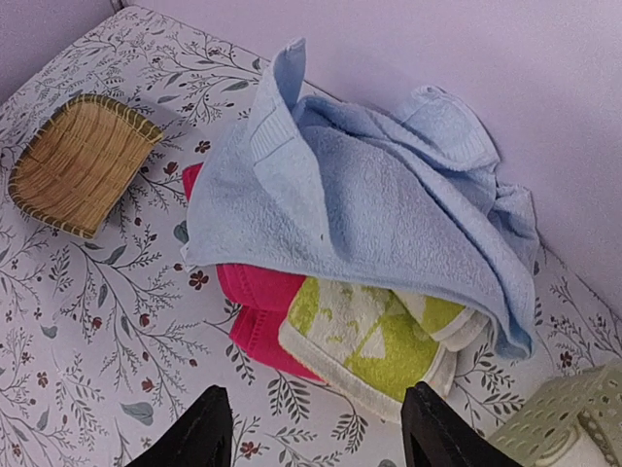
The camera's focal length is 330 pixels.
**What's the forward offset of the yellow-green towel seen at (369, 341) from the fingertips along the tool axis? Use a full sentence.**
Ignoring sideways offset, the yellow-green towel seen at (369, 341) is ahead of the fingertips along the gripper's axis by 8.9 cm.

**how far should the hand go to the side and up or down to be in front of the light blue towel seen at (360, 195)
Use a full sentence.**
To aim the arm at the light blue towel seen at (360, 195), jog it 2.7 cm right and 2.4 cm up.

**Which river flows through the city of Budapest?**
The Danube flows through Budapest.

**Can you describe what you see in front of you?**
A pile of light blue, bright pink and yellow-green cloths lies on a leafy floral-patterned surface, with a small woven basket to the left and part of a pale object at the lower right.

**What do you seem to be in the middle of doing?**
I seem to be handling or sorting a pile of cloths.

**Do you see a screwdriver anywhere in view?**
No, there isn't one.

